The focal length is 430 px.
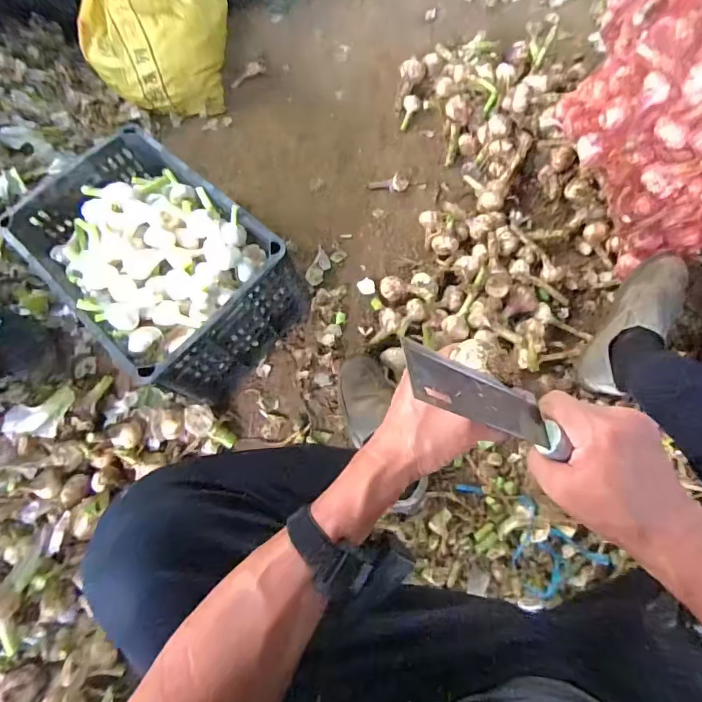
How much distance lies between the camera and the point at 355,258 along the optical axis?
95.7 centimetres

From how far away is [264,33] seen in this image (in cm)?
122.4

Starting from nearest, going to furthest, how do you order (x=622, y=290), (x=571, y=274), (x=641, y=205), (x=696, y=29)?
(x=696, y=29)
(x=641, y=205)
(x=622, y=290)
(x=571, y=274)

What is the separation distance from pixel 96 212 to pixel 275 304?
1.145 feet

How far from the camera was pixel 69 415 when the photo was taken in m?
0.909

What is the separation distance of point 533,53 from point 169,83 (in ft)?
2.930

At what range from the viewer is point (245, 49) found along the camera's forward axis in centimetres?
119.6

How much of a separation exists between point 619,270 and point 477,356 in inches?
25.79

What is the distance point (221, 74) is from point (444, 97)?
2.093ft

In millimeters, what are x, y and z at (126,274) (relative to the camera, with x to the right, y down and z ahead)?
(-369, -133, 756)

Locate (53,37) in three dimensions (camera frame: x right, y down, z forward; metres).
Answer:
(-0.812, -0.870, 1.188)

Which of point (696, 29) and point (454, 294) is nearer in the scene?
point (696, 29)

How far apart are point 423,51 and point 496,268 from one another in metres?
0.760

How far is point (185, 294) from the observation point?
0.750m

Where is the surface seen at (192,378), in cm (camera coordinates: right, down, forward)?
(-26.3, 4.0, 78.0)

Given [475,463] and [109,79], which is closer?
[475,463]

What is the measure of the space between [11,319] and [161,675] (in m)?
0.888

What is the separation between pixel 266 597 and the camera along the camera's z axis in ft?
1.048

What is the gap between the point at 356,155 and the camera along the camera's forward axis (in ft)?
3.429

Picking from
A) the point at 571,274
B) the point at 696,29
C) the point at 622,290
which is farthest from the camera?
the point at 571,274

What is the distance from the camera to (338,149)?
1055 mm

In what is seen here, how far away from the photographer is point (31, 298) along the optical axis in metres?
0.994

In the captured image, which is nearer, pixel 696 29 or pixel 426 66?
pixel 696 29
